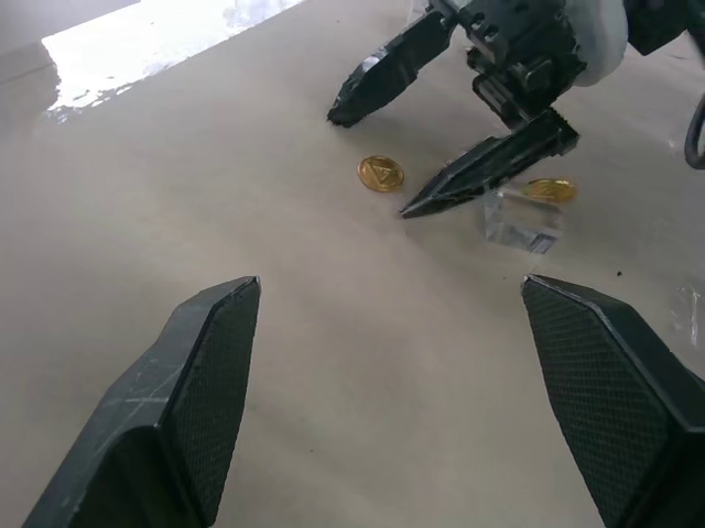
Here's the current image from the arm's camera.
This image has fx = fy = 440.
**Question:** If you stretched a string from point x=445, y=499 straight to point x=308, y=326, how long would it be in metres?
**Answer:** 0.071

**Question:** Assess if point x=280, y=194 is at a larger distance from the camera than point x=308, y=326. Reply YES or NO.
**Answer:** YES

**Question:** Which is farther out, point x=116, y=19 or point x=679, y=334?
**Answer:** point x=116, y=19

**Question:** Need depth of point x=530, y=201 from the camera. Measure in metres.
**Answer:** 0.201

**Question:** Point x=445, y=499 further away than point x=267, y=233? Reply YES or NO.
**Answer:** NO

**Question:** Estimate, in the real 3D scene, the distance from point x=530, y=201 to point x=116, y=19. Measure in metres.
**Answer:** 0.239

